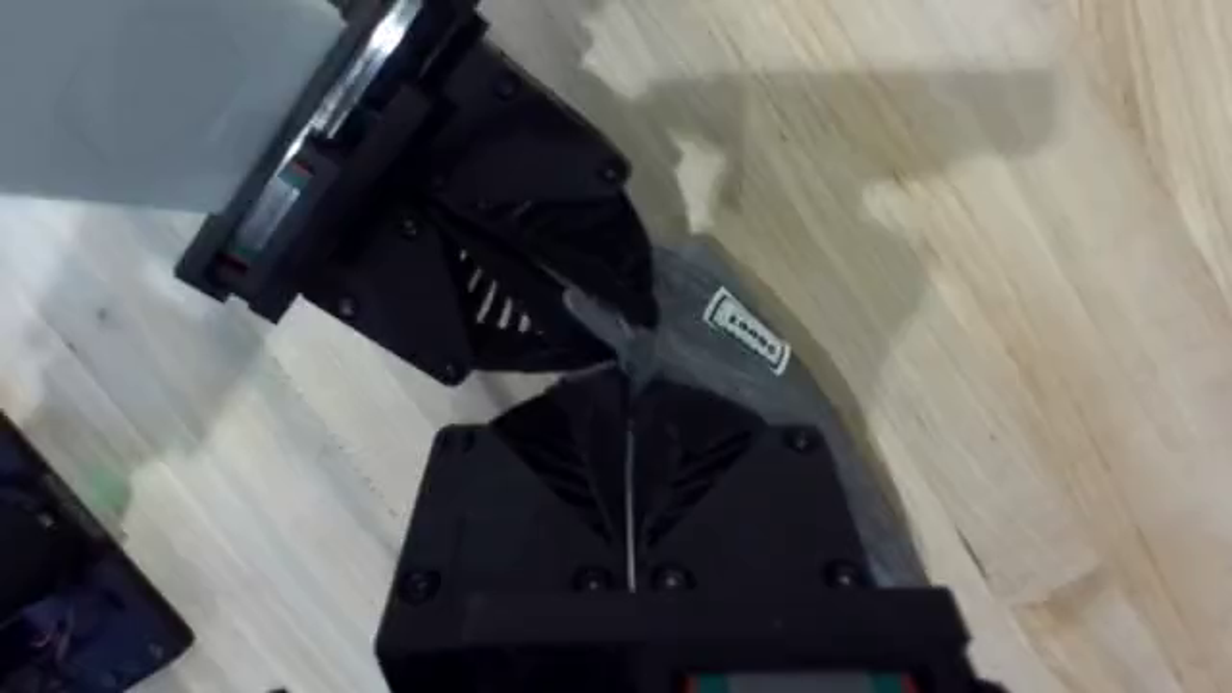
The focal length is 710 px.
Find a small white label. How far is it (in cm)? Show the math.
Pixel: (728, 316)
Edge pixels: (711, 301), (787, 369)
Apparent size = √((787 - 711)² + (369 - 301)²) = 102 px
True size ≈ 3.7 cm
Depth = focal length × true size / apparent size = 710 × 3.7 / 102 = 25.8 cm
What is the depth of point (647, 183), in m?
0.298
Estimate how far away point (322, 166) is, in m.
0.166
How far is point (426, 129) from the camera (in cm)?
17.9
